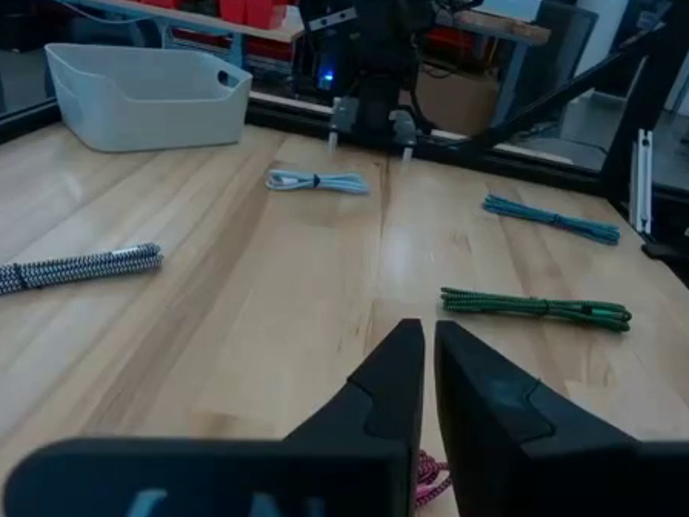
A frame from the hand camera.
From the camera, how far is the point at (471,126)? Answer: 2268mm
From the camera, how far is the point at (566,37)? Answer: 2690mm
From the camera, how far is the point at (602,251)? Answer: 545mm
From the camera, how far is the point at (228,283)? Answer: 378mm
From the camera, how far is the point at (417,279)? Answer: 428mm
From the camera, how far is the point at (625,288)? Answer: 474mm
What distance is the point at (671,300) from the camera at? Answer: 467mm
